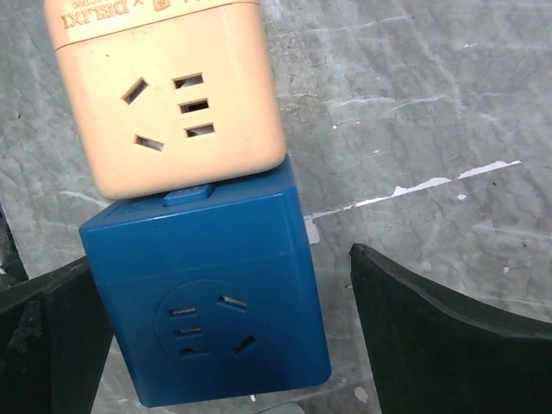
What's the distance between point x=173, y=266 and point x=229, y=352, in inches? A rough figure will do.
1 inch

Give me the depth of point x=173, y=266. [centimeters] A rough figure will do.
10 centimeters

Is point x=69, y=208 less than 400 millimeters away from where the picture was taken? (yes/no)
Yes

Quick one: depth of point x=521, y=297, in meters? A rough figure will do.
0.16 meters

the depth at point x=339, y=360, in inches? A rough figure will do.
7 inches

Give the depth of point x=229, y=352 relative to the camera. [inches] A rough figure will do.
4 inches

